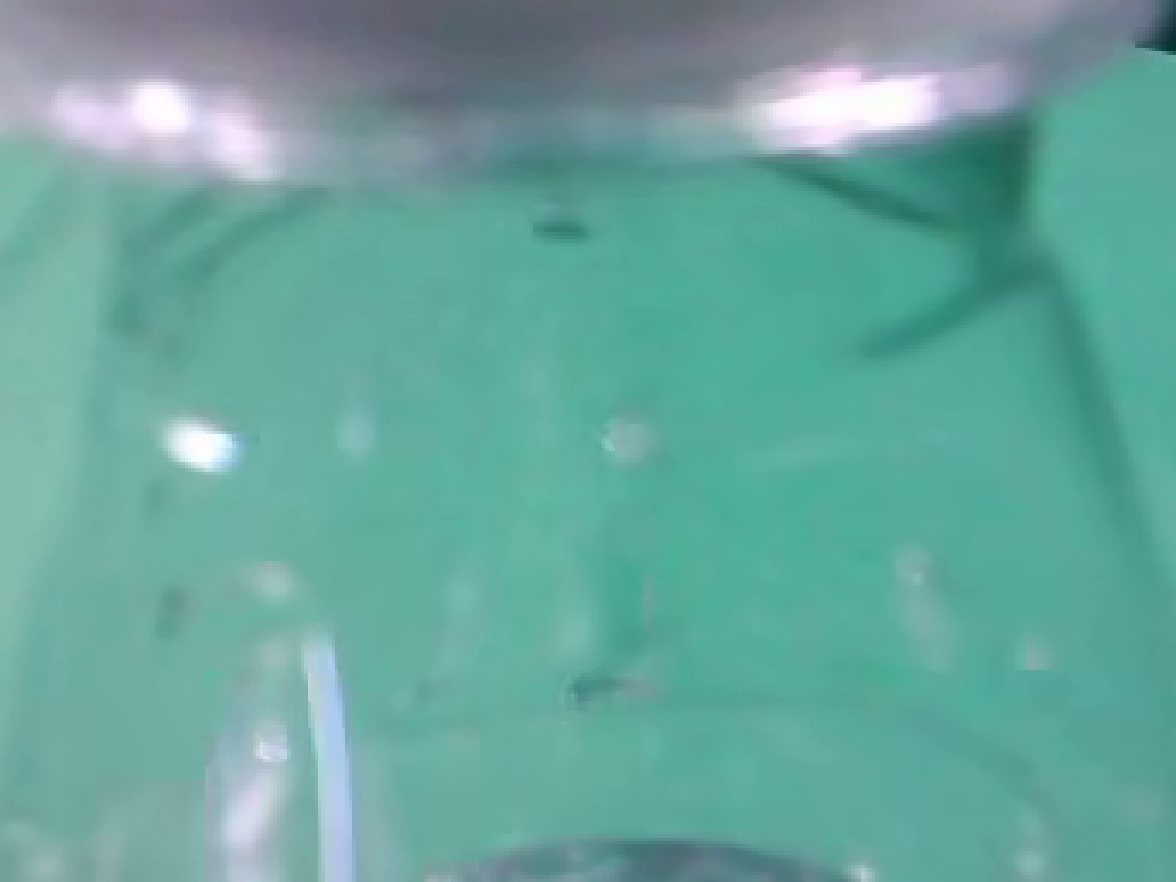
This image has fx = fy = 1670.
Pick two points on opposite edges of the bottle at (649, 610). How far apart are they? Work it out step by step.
True size ≈ 21.1 cm
Opposite edges: (27, 641), (1161, 585)
Apparent size = √((1161 - 27)² + (641 - 585)²) = 1135 px
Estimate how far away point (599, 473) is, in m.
0.34
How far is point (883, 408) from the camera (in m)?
0.35
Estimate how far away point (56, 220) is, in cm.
38.9
